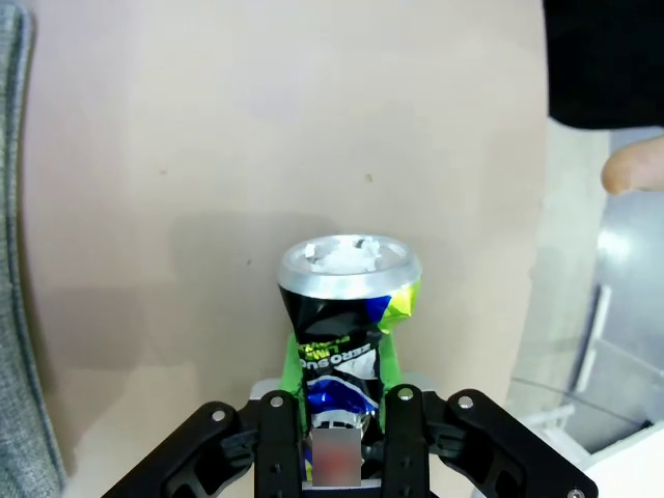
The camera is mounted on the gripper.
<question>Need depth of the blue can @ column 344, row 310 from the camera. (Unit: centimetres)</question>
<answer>11.0 cm</answer>
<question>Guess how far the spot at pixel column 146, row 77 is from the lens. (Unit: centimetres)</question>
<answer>13.4 cm</answer>
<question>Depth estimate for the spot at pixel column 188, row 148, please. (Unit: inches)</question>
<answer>5.7 in</answer>
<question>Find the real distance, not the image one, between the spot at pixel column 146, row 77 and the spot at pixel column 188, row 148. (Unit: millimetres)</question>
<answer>38 mm</answer>
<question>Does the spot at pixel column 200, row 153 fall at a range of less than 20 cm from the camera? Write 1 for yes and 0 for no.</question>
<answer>1</answer>
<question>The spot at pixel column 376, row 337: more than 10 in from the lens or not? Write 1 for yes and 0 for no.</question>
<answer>0</answer>
